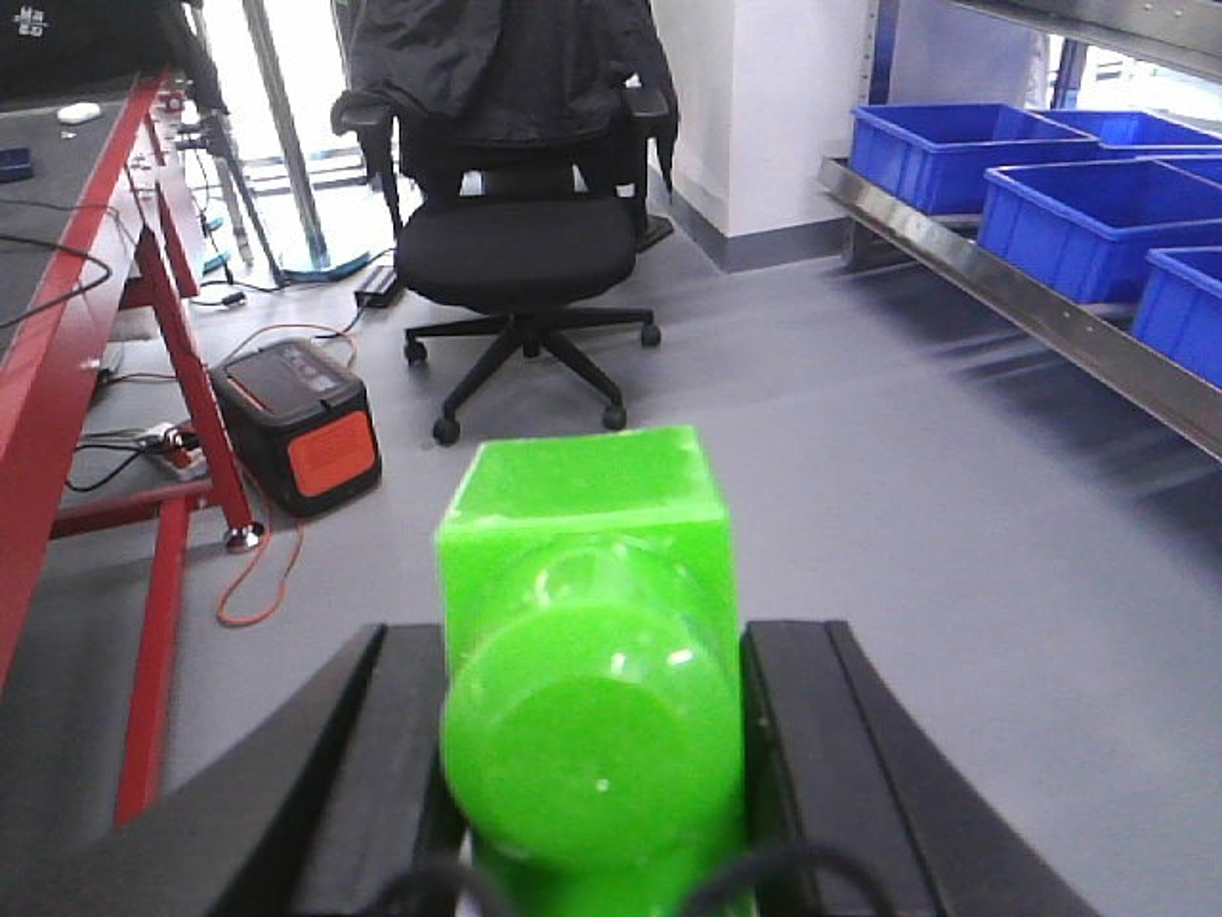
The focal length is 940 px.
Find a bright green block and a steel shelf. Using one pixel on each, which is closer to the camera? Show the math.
Bright green block: at (581, 545), depth ≈ 10.0 cm
Steel shelf: at (1032, 306), depth ≈ 185.2 cm
Comparison: 10.0 < 185.2
Closer to the camera: bright green block
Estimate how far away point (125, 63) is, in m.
1.81
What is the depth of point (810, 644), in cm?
10.4
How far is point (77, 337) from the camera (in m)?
1.06
